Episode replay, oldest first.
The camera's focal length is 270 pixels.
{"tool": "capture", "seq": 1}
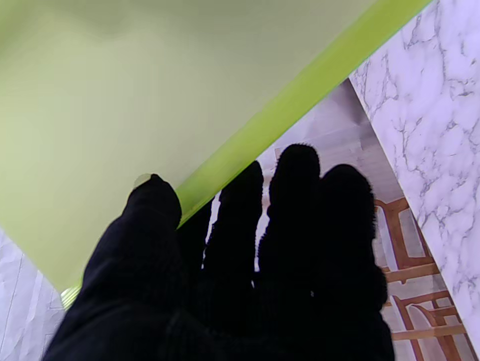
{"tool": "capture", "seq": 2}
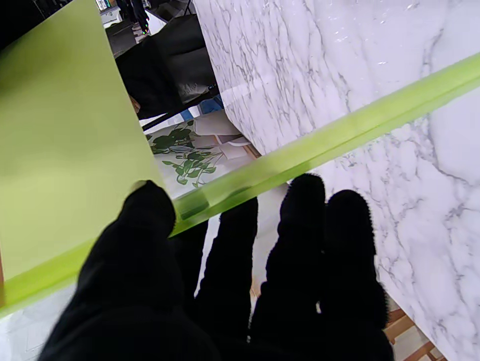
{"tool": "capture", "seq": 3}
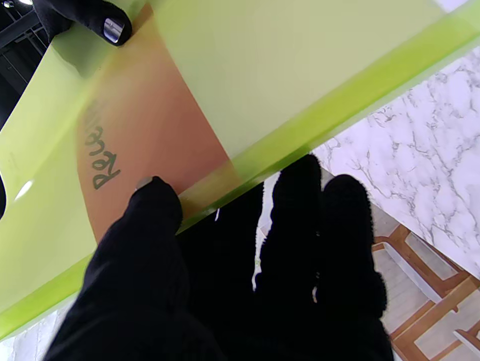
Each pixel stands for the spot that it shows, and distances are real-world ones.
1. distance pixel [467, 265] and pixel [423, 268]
Around 146 mm, point to point.
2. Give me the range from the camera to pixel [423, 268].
Its depth is about 515 mm.
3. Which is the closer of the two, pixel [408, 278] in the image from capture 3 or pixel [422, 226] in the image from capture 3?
Pixel [422, 226] in the image from capture 3, it seems.
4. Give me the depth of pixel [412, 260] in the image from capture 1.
531 mm from the camera.
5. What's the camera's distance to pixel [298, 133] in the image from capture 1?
666 mm.
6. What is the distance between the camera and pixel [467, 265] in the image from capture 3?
Roughly 380 mm from the viewpoint.
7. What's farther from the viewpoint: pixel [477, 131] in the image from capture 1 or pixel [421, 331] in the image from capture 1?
Pixel [421, 331] in the image from capture 1 is deeper.
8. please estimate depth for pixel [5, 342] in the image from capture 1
Somewhere near 501 mm.
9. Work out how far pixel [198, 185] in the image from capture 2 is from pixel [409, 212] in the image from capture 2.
About 531 mm apart.
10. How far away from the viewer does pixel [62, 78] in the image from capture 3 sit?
It's 205 mm away.
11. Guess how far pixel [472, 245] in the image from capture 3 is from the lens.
The depth is 353 mm.
